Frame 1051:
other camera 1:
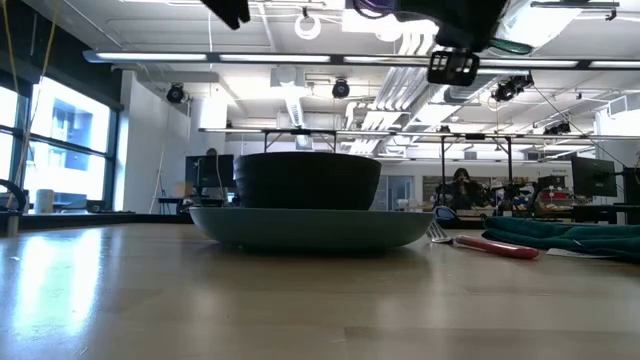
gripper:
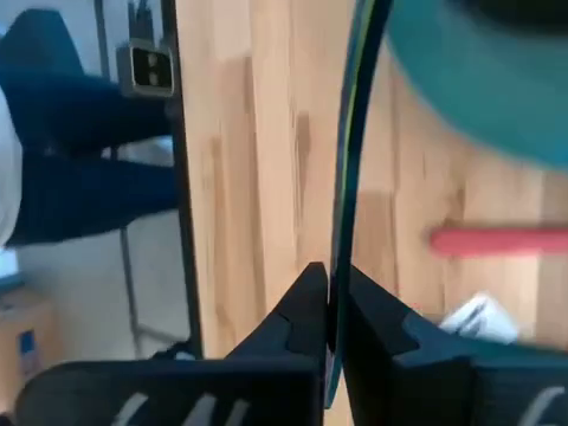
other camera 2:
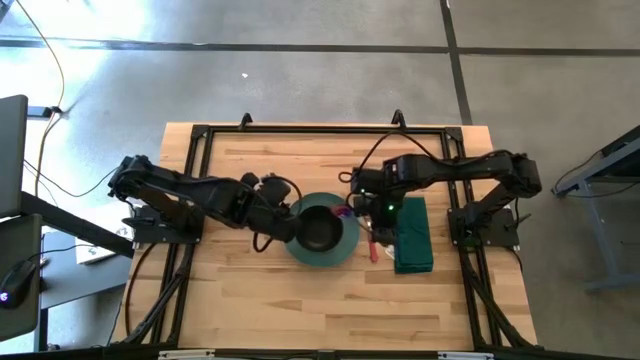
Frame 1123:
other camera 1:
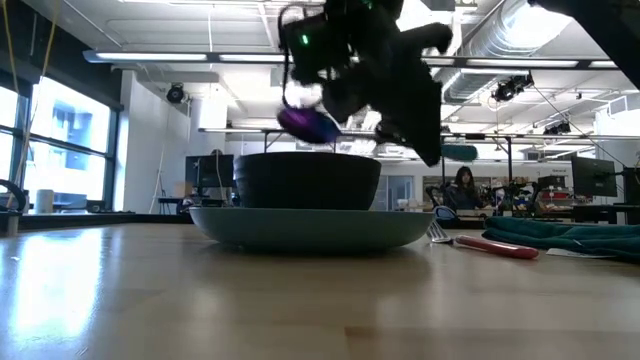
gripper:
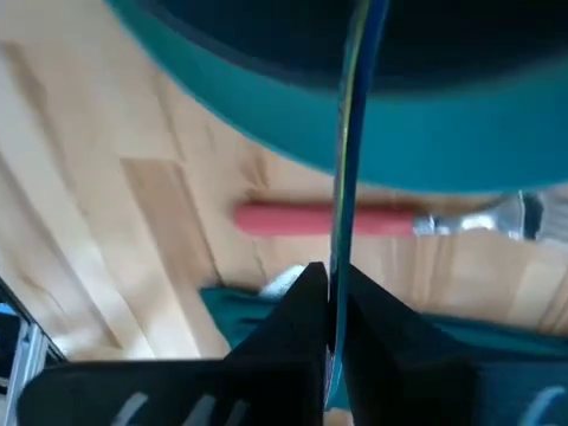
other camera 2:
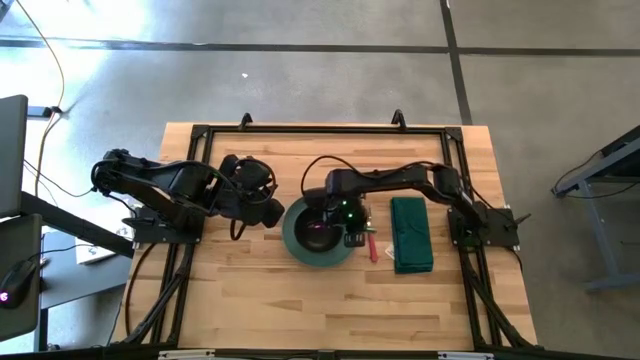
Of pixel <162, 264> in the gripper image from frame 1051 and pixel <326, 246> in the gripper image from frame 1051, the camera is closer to pixel <326, 246> in the gripper image from frame 1051.
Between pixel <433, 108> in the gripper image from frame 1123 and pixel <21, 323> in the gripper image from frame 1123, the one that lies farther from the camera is pixel <21, 323> in the gripper image from frame 1123.
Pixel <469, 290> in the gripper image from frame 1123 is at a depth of 0.7 feet.
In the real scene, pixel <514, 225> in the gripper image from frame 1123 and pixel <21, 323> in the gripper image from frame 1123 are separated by 1.5 feet, point to point.
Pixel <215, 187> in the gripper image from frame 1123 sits 0.7 feet from the camera.
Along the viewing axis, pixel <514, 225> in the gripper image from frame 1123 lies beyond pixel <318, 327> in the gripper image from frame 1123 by 0.4 feet.
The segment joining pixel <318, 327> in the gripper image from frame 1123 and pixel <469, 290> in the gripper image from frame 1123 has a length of 0.6 feet.
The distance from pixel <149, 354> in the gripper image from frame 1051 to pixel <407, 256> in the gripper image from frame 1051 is 5.8 feet.
